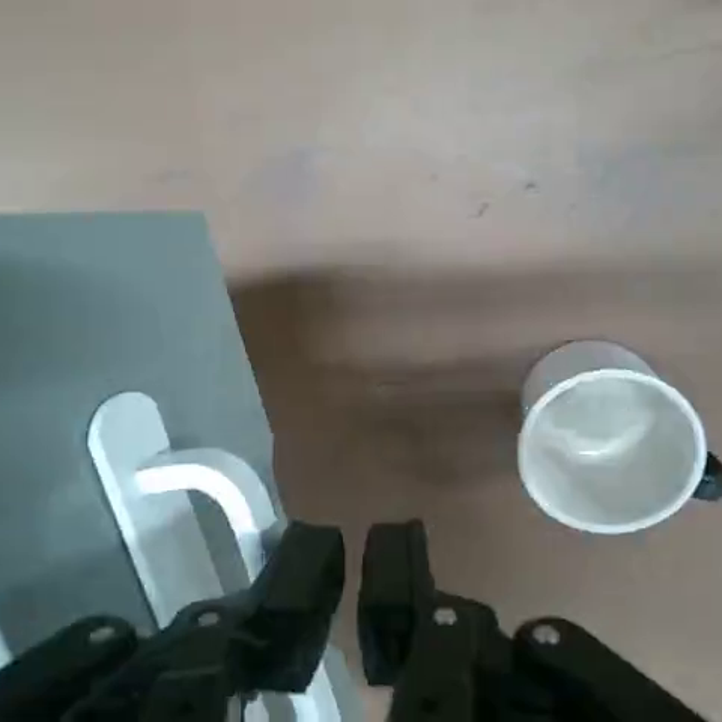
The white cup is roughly 9.4 centimeters across.
